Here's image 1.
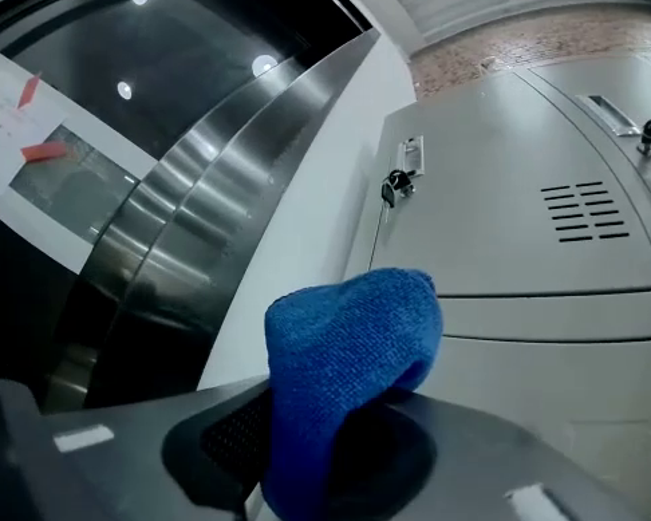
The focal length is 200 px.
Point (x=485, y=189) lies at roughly 18 cm from the camera.
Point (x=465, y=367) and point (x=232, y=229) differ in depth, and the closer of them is point (x=465, y=367).
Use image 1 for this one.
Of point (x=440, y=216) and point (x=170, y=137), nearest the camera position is point (x=440, y=216).
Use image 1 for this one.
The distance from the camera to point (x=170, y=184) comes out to 30 cm.
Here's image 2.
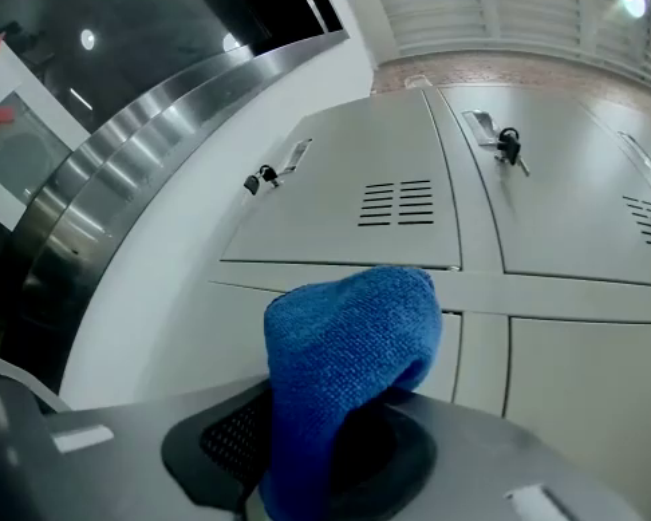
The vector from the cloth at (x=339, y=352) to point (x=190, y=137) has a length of 34 cm.
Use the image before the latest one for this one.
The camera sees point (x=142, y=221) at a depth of 26 cm.
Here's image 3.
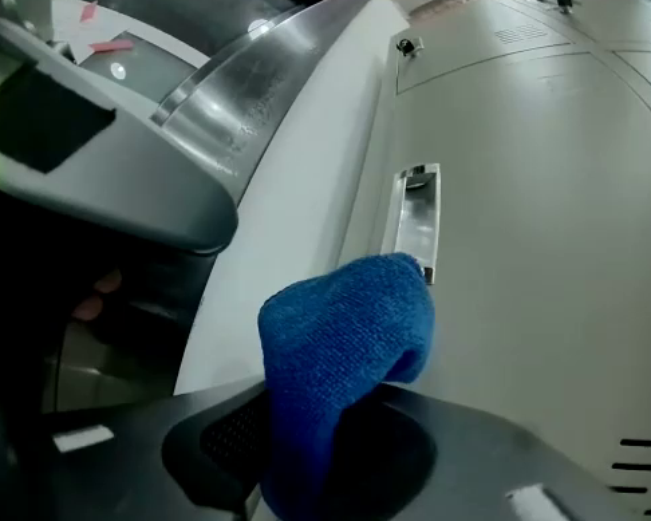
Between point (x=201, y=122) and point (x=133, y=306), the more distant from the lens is point (x=201, y=122).
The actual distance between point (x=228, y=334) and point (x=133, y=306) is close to 8 cm.
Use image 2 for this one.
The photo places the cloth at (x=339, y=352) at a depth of 6 cm.
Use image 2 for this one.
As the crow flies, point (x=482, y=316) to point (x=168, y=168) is 36 cm.
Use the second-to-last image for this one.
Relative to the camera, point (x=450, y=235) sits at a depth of 15 cm.
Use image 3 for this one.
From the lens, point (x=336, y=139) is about 27 cm away.
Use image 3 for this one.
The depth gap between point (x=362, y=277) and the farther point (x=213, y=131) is 5 cm.
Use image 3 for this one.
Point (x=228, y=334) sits 14 cm from the camera.
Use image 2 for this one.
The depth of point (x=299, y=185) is 27 cm.
